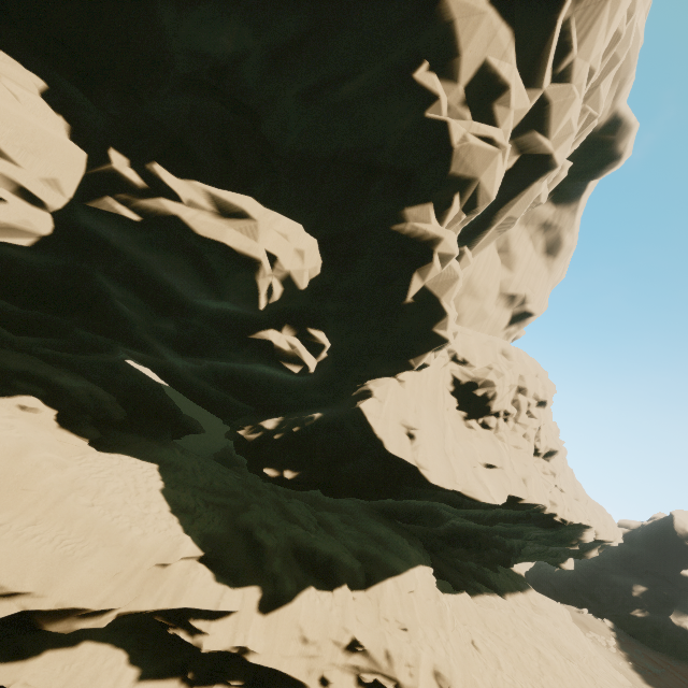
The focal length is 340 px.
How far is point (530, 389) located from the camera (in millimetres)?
18625

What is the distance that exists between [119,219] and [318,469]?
10619mm

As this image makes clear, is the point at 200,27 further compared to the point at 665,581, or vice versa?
the point at 665,581

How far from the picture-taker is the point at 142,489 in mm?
12789

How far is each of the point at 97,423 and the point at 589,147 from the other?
3357cm

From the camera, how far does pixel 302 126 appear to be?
44.3 feet

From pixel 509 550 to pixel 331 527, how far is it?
1546cm

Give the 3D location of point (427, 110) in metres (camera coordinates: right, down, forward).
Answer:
(3.03, -8.50, 12.51)

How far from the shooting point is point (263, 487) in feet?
59.9

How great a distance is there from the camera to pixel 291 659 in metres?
10.7

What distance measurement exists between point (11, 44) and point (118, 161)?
3814mm

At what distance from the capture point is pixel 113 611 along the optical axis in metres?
8.68

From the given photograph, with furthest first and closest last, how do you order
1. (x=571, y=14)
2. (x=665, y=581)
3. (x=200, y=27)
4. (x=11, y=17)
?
(x=665, y=581) > (x=571, y=14) > (x=200, y=27) > (x=11, y=17)

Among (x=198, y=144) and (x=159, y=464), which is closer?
(x=198, y=144)

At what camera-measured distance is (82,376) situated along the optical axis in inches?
627

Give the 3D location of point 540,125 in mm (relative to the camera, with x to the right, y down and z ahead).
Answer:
(8515, -9494, 14930)

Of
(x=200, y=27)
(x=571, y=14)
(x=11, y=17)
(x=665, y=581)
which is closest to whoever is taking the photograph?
(x=11, y=17)

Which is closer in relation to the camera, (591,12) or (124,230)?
(124,230)

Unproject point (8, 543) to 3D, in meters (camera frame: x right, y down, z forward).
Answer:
(-8.10, 4.81, 8.30)

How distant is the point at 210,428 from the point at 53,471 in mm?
67551

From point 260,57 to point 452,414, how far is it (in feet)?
55.5

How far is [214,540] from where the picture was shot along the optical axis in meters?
12.3

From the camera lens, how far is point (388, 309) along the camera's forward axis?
1518cm
